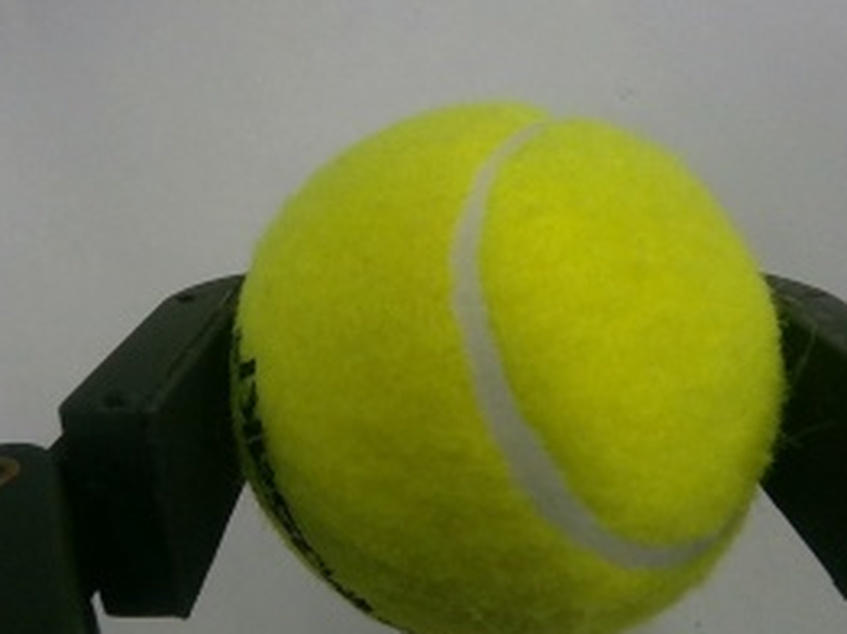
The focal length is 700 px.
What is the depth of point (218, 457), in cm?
8.7
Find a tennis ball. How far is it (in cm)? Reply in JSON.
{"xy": [505, 350], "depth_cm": 6.4}
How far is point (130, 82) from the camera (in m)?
0.210
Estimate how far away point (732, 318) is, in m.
0.075
